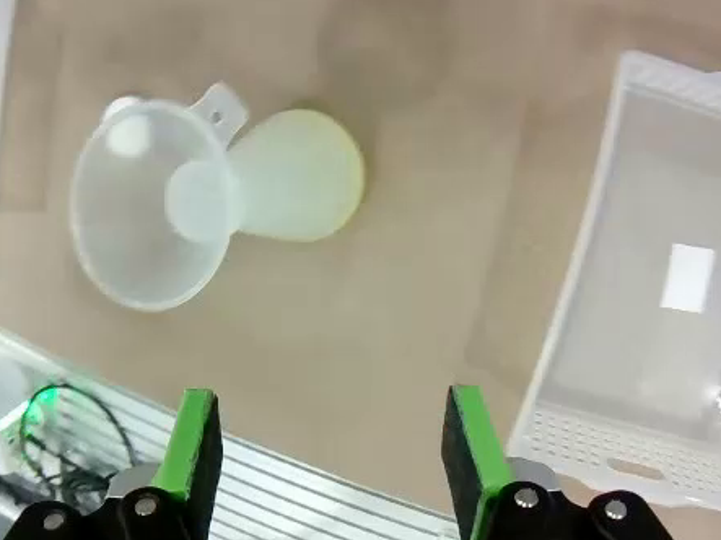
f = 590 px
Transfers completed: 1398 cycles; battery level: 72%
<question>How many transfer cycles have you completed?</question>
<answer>I have completed 1398 transfer cycles.</answer>
<question>Quick one: depth of the flask at pixel column 303, row 176?</question>
<answer>440 millimeters.</answer>
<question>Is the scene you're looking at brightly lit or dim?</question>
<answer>Brightly lit</answer>
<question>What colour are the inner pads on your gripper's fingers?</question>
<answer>Bright green</answer>
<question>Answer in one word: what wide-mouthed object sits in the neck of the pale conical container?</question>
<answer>Funnel</answer>
